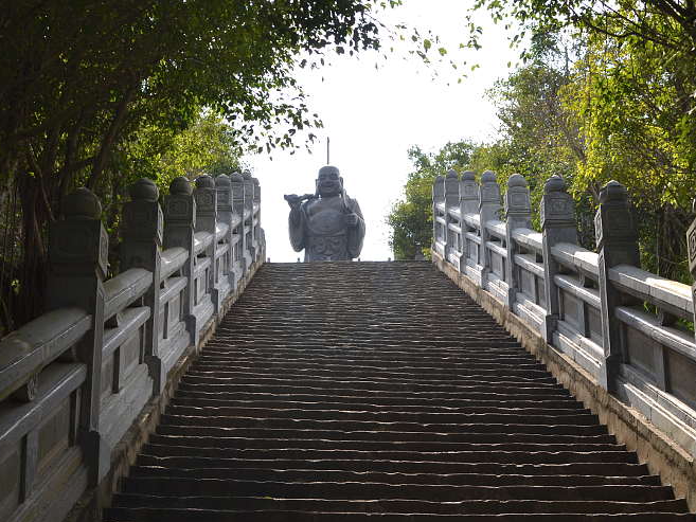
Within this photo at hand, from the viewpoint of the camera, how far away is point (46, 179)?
245 inches

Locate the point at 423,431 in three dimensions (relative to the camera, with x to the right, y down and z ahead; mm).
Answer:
(546, 1241, 6035)

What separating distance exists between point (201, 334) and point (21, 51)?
12.9 feet

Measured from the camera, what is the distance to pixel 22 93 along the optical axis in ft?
16.6

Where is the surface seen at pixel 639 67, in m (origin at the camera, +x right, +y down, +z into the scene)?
(3.11, -2.07, 8.92)

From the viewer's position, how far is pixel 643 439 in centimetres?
544

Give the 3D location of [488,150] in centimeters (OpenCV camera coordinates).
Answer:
(338, -265, 1996)

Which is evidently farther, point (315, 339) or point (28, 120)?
point (315, 339)

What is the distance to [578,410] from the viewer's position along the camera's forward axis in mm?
6563

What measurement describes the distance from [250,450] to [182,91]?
3.30 metres

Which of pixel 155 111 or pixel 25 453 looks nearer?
pixel 25 453

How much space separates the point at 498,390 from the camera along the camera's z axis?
710cm

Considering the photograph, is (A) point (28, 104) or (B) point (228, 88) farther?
(B) point (228, 88)

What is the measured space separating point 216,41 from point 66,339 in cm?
330

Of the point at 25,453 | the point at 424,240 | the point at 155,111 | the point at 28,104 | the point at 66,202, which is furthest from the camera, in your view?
the point at 424,240

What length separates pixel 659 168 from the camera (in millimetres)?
10220

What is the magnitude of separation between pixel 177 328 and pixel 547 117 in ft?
40.7

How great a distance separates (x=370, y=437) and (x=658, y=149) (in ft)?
20.4

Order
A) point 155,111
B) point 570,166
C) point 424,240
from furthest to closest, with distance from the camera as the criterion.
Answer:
point 424,240, point 570,166, point 155,111

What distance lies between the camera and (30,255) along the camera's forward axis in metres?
5.68

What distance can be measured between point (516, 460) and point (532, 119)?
13779mm

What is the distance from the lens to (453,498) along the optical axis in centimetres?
495

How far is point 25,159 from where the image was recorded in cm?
596
